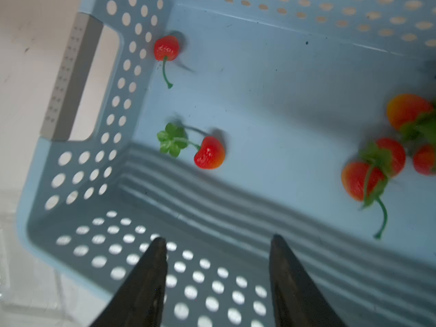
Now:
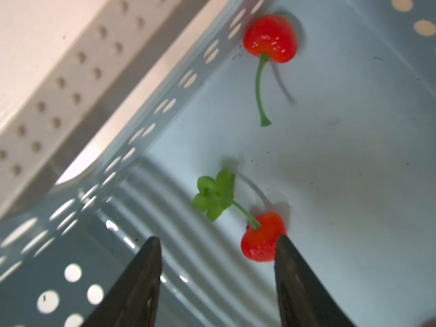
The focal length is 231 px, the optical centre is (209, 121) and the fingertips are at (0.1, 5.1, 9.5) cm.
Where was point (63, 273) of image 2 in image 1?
[106, 213]
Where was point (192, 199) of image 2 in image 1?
[160, 149]
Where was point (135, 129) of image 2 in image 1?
[104, 115]
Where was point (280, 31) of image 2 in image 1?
[168, 42]
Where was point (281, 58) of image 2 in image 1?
[174, 54]
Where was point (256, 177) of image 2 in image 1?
[195, 123]
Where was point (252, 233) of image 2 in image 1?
[199, 151]
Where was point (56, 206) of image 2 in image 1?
[79, 152]
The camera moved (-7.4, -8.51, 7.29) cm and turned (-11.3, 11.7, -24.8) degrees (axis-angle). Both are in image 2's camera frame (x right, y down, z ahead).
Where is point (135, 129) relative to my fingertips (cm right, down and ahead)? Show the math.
Match in image 1: (104, 115)
Lens distortion: small
With the camera's turn undone = (104, 115) rotated by (11.3, -11.7, 24.8) degrees = (61, 3)
Disparity in y = 3 - 129 = -126 px
Pixels from centre = 3 - 121 = -118 px
Depth = (focal length · move down - pixels from centre · move ahead) / disparity = (231 · (-8.51) - (-118) · 7.29) / (-126) = (-1965.81 - (-860.22)) / (-126) = -1105.59 / (-126) = 8.8 cm
Right of the camera = (x - centre x) · depth / focal length = (135 - 209) · 8.8 / 231 = -2.8 cm
Down from the camera = (y - centre y) · depth / focal length = (129 - 121) · 8.8 / 231 = 0.3 cm
Offset = (right, down, depth) - fingertips = (-2.8, 0.3, 8.8) - (0.1, 5.1, 9.5) = (-2.9, -4.8, -0.7) cm
Would closing now pinch that exact spot? no
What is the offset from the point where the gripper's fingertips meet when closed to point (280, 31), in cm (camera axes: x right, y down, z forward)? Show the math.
Match in image 1: (168, 42)
Lens distortion: small
With the camera's turn undone = (168, 42) rotated by (11.3, -11.7, 24.8) degrees = (166, -40)
Disparity in x = 166 - 280 = -114 px
Pixels from centre = 166 - 209 = -43 px
Depth = (focal length · move right - pixels from centre · move ahead) / disparity = (231 · (-7.4) - (-43) · 7.29) / (-114) = (-1709.4 - (-313.47)) / (-114) = -1395.93 / (-114) = 12.2 cm
Right of the camera ≈ 3.8 cm
Down from the camera ≈ -4.5 cm
Offset = (right, down, depth) - fingertips = (3.8, -4.5, 12.2) - (0.1, 5.1, 9.5) = (3.7, -9.6, 2.7) cm
Would closing now pinch that exact spot? no
